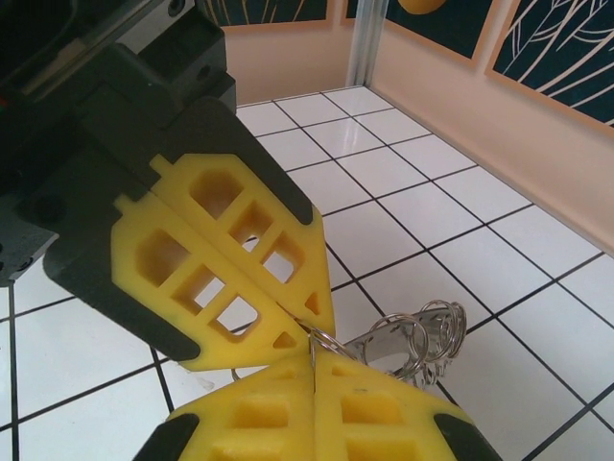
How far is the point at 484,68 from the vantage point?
566 millimetres

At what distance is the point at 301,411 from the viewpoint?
0.06m

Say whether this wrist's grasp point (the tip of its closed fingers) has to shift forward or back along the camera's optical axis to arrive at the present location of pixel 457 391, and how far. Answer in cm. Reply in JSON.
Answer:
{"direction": "forward", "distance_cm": 22.1}

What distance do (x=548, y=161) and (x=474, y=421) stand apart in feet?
1.29

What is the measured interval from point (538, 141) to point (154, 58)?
22.27 inches

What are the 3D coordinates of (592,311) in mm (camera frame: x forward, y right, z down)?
(385, 293, 79)

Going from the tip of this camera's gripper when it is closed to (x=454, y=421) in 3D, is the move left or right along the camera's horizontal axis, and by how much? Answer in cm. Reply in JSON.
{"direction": "right", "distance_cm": 2.2}

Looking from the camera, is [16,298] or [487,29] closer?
[16,298]

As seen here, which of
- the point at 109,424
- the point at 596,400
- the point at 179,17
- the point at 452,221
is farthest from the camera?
the point at 452,221

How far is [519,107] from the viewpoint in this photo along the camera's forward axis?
0.54 meters

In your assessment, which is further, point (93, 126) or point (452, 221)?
point (452, 221)

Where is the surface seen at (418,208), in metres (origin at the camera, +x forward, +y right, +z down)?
(0.485, 0.143, -0.033)

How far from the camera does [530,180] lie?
0.55 metres

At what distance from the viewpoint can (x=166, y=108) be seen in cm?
8.1

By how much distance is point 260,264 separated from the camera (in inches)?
3.63

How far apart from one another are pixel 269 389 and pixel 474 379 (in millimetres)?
307

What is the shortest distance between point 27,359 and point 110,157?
0.31m

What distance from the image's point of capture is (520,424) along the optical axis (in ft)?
0.98

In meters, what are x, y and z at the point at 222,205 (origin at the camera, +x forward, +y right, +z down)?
(0.094, -0.021, -0.007)

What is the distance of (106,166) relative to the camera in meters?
0.08

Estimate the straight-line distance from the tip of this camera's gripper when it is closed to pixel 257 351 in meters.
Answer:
0.01

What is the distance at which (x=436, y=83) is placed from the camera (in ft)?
2.14

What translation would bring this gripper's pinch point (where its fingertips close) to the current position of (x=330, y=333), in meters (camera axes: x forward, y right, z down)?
(0.009, 0.004, -0.008)

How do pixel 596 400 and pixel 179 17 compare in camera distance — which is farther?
pixel 596 400

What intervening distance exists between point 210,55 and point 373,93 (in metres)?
0.67

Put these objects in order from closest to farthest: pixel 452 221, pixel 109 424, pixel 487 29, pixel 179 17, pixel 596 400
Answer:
1. pixel 179 17
2. pixel 109 424
3. pixel 596 400
4. pixel 452 221
5. pixel 487 29

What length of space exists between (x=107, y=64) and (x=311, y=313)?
73 mm
